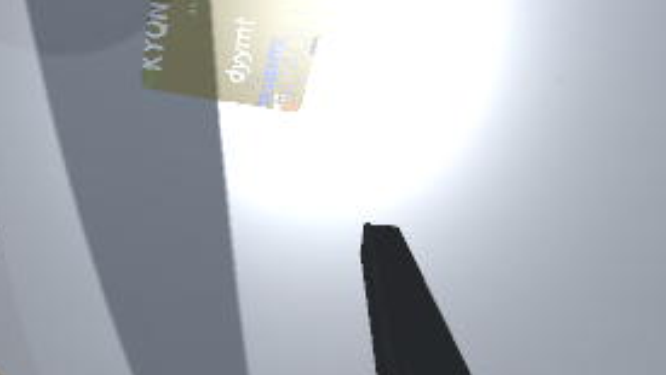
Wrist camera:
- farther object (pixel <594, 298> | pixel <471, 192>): pixel <594, 298>
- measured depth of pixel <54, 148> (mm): 258
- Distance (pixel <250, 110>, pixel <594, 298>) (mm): 182
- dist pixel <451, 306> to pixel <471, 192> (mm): 65
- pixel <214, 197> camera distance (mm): 276
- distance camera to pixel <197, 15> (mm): 226
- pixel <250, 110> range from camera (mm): 252
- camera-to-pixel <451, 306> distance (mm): 323
